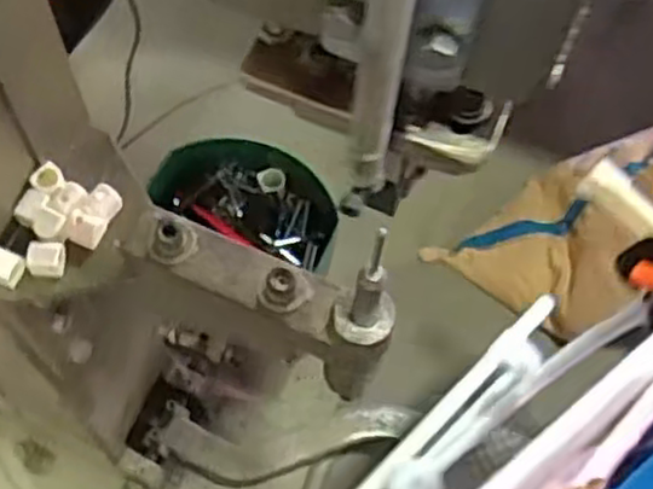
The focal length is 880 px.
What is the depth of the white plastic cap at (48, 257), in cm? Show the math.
Edges: (25, 260), (66, 260)
True size ≈ 2.8 cm
Apparent size = 66 - 25 = 41 px
Distance = focal length · true size / apparent size = 880 · 2.8 / 41 = 60.1 cm
